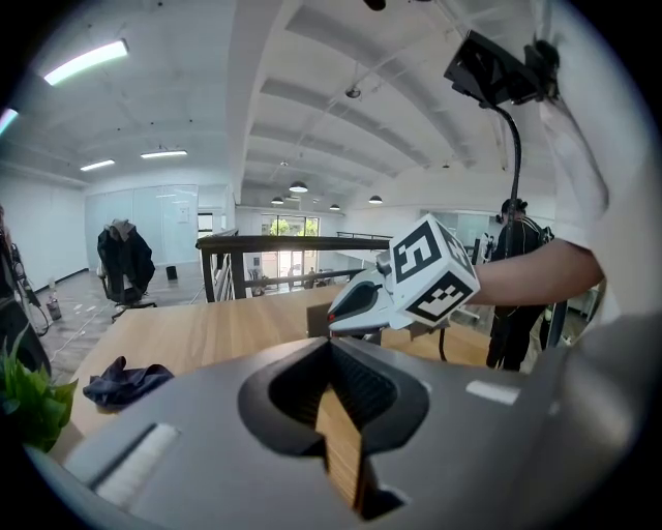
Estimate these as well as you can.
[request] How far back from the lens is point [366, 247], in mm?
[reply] 1079
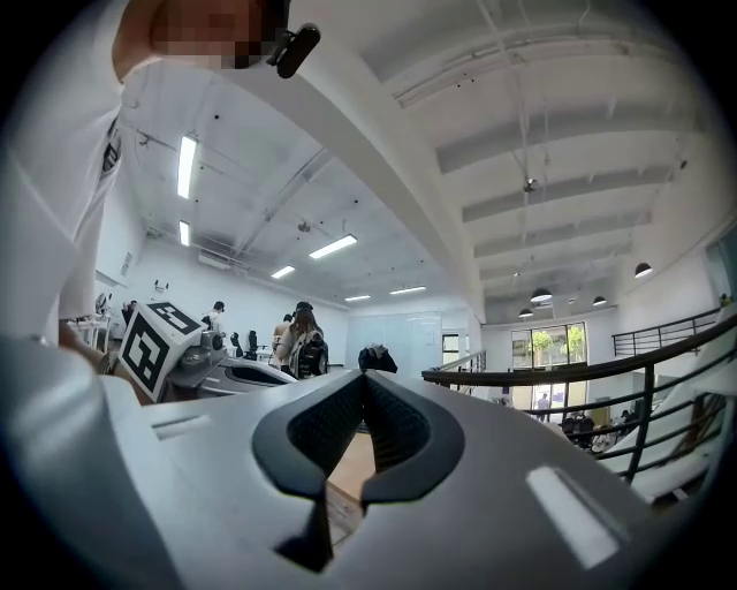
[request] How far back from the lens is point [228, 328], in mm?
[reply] 4010
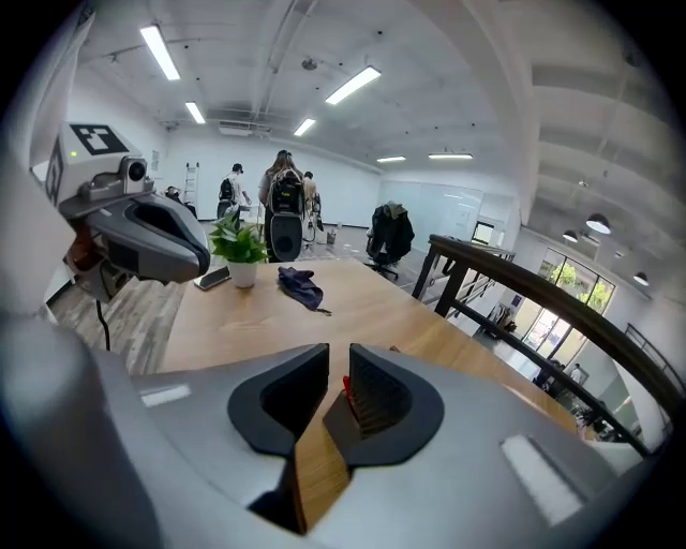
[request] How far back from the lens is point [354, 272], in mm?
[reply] 744
